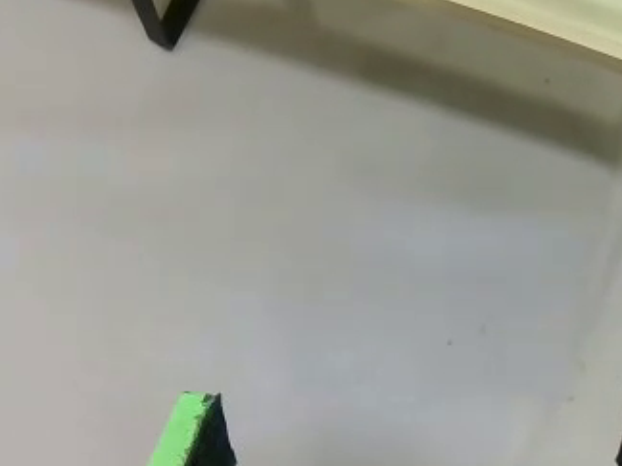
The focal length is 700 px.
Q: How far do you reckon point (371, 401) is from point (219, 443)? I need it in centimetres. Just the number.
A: 35.1
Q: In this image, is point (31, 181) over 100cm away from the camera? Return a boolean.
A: false
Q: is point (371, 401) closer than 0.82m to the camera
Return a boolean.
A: true
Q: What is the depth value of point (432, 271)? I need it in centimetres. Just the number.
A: 49.0
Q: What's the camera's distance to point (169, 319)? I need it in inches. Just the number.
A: 19.4
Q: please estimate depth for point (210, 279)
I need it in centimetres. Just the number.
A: 49.8
